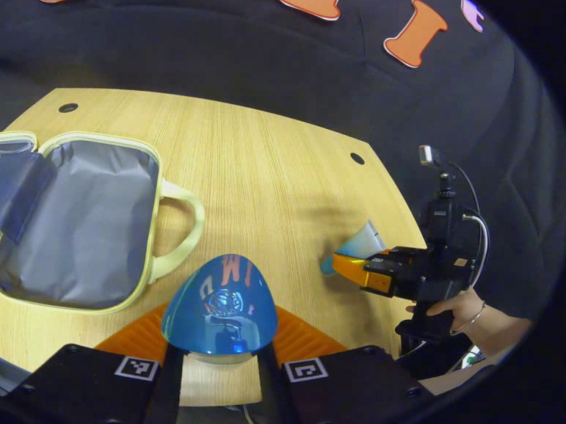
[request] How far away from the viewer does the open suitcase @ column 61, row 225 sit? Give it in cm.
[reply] approximately 23.4 cm
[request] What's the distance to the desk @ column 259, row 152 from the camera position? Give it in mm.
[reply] approximately 531 mm
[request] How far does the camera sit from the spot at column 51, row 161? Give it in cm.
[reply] approximately 24.0 cm
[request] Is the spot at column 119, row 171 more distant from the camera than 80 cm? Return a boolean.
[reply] false
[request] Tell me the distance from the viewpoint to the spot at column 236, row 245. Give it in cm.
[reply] approximately 34.2 cm
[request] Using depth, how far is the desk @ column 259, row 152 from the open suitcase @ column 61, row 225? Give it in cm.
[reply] approximately 44.6 cm
